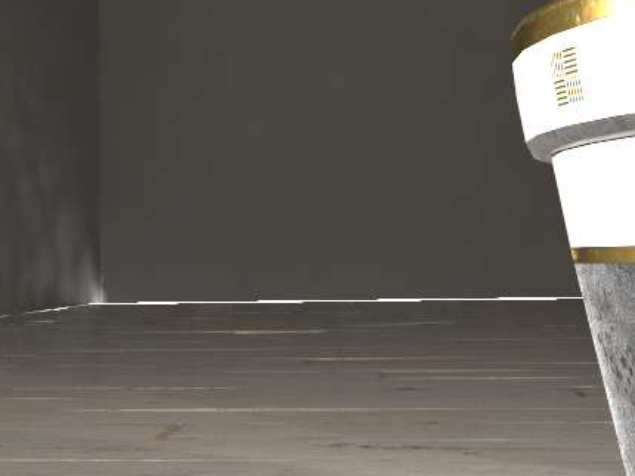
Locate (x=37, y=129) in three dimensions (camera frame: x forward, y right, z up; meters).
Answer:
(5.86, -1.27, 0.49)

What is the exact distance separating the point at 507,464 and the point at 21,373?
142cm

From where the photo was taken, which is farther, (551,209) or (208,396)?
(551,209)

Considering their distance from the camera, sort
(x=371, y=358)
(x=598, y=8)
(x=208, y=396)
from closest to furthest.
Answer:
(x=598, y=8), (x=208, y=396), (x=371, y=358)

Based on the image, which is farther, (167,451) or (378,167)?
(378,167)

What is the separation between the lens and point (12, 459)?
4.62 ft

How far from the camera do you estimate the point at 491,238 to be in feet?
22.6

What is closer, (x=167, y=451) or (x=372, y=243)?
(x=167, y=451)

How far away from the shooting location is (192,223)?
6.99 metres

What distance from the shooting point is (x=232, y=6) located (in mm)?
6999

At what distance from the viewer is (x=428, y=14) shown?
6.92 meters

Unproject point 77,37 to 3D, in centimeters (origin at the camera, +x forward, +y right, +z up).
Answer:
(658, -123, 102)

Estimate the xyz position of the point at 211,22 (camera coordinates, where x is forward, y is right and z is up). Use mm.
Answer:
(7006, -572, 1164)

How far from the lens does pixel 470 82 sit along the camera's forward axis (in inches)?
272

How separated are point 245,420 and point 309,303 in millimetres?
4645

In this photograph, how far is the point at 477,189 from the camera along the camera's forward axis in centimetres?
689

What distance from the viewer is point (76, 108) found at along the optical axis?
6.54 metres

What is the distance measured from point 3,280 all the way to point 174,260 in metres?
1.73

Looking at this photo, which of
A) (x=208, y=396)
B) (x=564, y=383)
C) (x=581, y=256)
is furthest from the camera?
(x=564, y=383)

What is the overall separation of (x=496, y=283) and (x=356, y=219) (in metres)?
0.80

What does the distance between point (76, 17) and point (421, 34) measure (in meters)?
1.82

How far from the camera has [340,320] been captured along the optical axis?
15.2 feet

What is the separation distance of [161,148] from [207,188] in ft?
1.09
